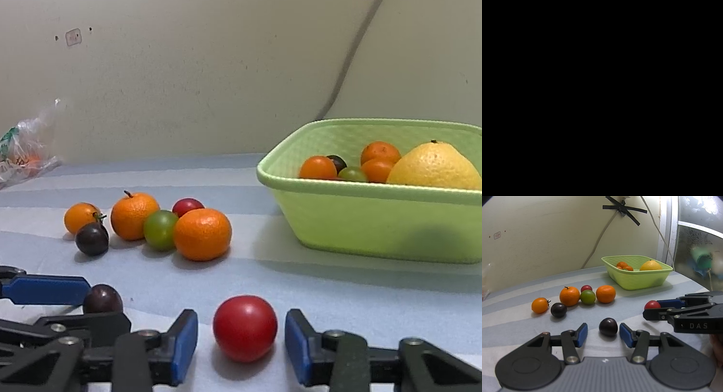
What's the z-distance of the point at x=467, y=208 from the camera (cm)? Answer in JSON. Answer: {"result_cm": 15.9}
What's the z-distance of the green basket at x=398, y=232 from the camera (cm)? Answer in JSON. Answer: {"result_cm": 18.9}
What's the z-distance of the red tomato at x=244, y=328 from the camera (cm)? Answer in JSON. Answer: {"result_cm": 13.1}
What's the z-distance of the point at x=234, y=337 from the camera (cm)? Answer in JSON. Answer: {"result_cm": 13.2}
What's the z-distance of the point at x=403, y=168 from the camera (cm)? Answer in JSON. Answer: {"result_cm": 20.3}
What's the z-distance of the point at x=109, y=203 from the camera (cm)? Answer in JSON. Answer: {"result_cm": 37.6}
